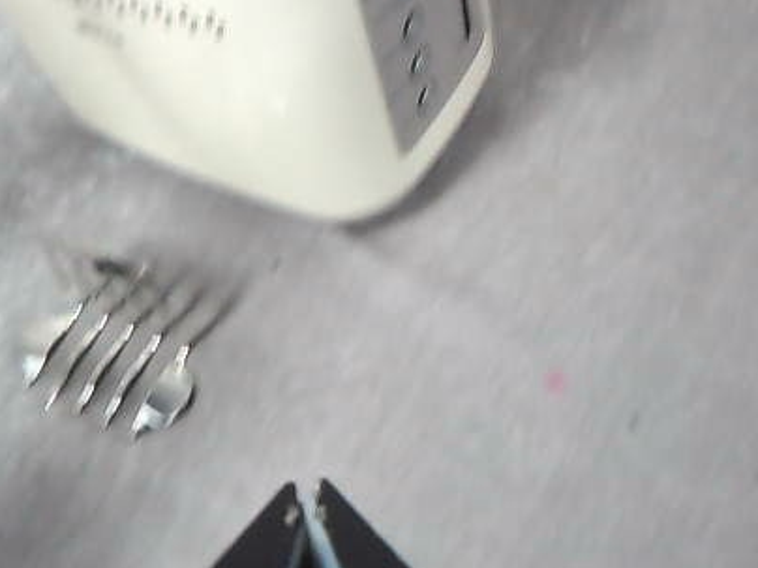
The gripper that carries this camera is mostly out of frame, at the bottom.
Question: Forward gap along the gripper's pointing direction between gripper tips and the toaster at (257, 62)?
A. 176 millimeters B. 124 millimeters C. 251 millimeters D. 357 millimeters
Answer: C

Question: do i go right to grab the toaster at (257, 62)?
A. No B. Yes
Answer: A

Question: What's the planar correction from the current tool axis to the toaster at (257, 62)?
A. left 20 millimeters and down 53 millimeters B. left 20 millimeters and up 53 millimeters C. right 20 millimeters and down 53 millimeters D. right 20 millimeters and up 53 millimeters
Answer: B

